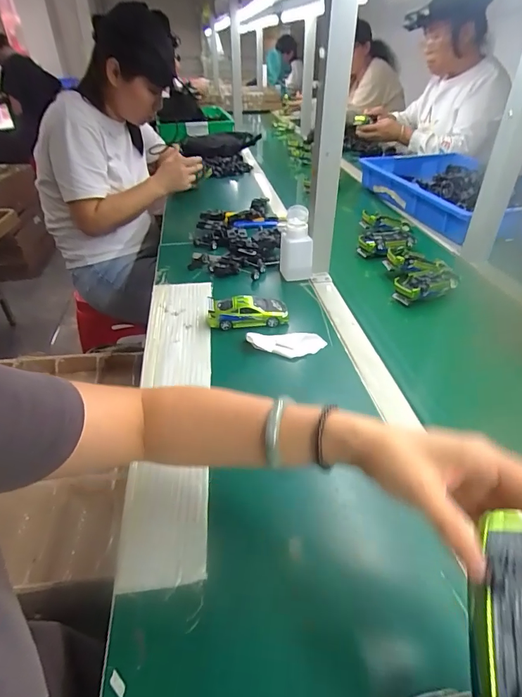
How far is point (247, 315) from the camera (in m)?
0.637
